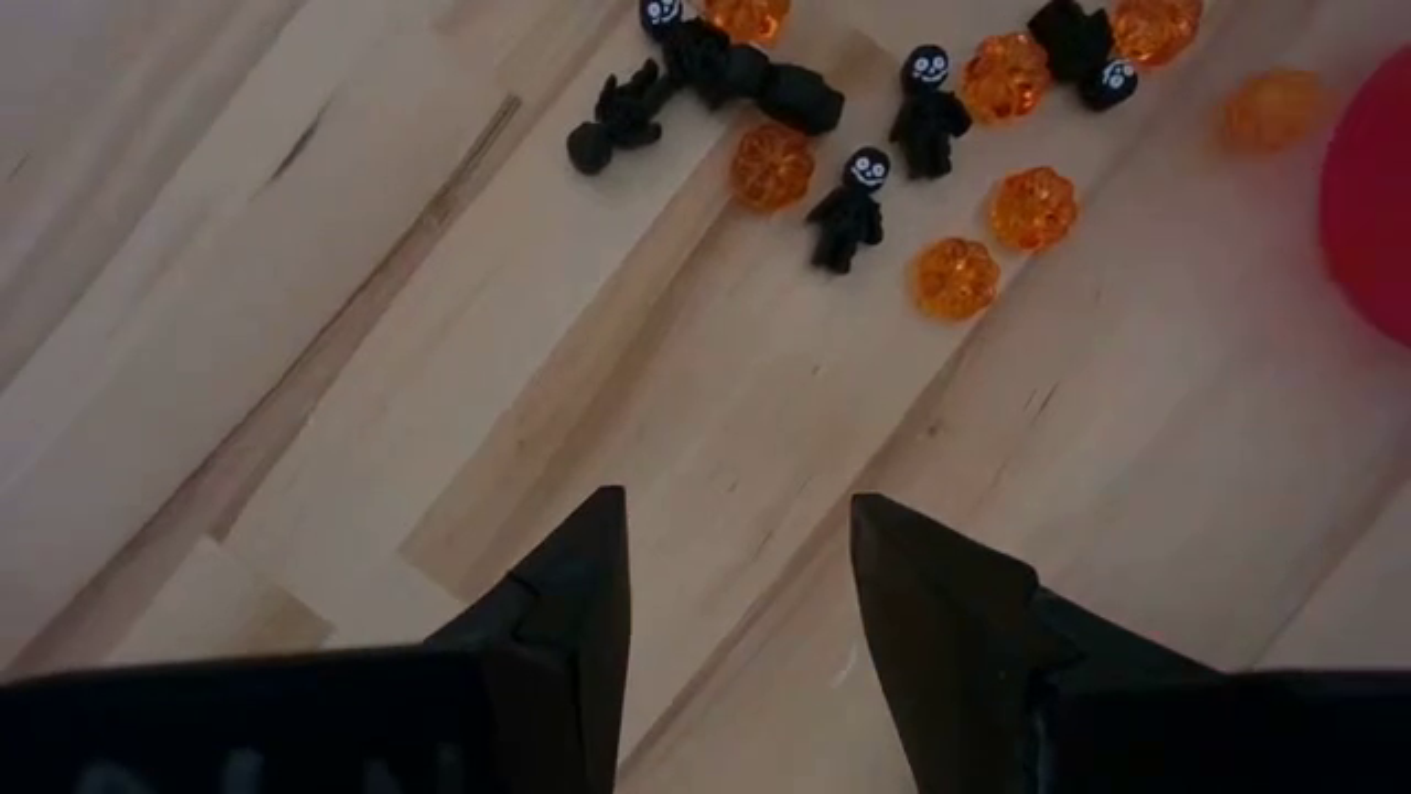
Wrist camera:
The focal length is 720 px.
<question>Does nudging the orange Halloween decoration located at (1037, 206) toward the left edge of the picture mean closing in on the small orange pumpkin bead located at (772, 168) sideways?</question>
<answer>Yes.</answer>
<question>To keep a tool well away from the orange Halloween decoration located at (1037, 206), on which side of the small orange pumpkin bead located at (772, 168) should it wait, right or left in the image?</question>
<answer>Left.</answer>
